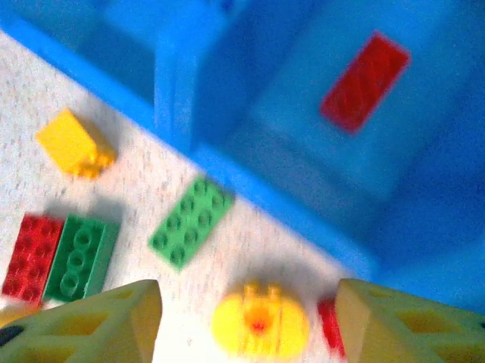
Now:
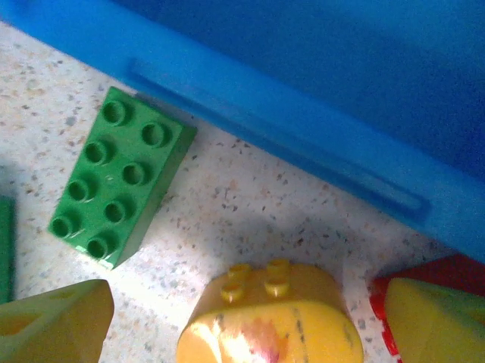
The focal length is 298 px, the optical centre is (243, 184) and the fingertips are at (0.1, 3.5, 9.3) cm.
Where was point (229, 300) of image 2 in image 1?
[248, 291]
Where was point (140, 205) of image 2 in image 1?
[202, 236]
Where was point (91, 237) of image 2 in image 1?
[171, 249]
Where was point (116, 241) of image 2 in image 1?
[184, 254]
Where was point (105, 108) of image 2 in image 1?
[194, 184]
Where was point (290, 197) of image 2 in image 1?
[279, 244]
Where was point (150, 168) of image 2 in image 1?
[210, 217]
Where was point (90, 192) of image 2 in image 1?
[177, 225]
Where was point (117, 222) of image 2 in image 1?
[189, 243]
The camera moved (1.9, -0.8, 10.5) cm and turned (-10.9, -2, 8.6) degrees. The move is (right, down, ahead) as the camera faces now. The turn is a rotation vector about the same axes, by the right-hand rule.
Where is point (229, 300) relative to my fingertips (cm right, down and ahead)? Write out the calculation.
Match in image 1: (248, 291)
Lens distortion: small
Without the rotation = (248, 291) rotated by (10.9, 2, -8.6) degrees = (269, 228)
Disparity in y = 228 − 300 = -72 px
Pixels from centre = 228 − 184 = 44 px
Depth = (focal length × move down − pixels from centre × move ahead) / disparity = (298 × (-0.8) − 44 × 10.5) / (-72) = (-238.4 − 462) / (-72) = -700.4 / (-72) = 9.7 cm
Right of the camera = (x − centre x) × depth / focal length = (229 − 243) × 9.7 / 298 = -0.5 cm
Down from the camera = (y − centre y) × depth / focal length = (300 − 184) × 9.7 / 298 = 3.8 cm
From the fingertips = (right, down, depth) − fingertips = (-0.5, 3.8, 9.7) − (0.1, 3.5, 9.3) = (-0.6, 0.3, 0.4) cm
Would the fingertips close on that exact spot? yes
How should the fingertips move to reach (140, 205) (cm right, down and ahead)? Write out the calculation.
Match in image 1: (202, 236)
Lens distortion: small
Without the rotation = (202, 236) rotated by (10.9, 2, -8.6) degrees = (217, 184)
Disparity in x = 217 − 140 = 77 px
Pixels from centre = 217 − 243 = -26 px
Depth = (focal length × move right − pixels from centre × move ahead) / disparity = (298 × 1.9 − (-26) × 10.5) / 77 = (566.2 − (-273)) / 77 = 839.2 / 77 = 10.9 cm
Right of the camera = (x − centre x) × depth / focal length = (140 − 243) × 10.9 / 298 = -3.8 cm
Down from the camera = (y − centre y) × depth / focal length = (205 − 184) × 10.9 / 298 = 0.8 cm
From the fingertips = (right, down, depth) − fingertips = (-3.8, 0.8, 10.9) − (0.1, 3.5, 9.3) = (-3.9, -2.7, 1.6) cm
Would the fingertips close on that exact spot? no
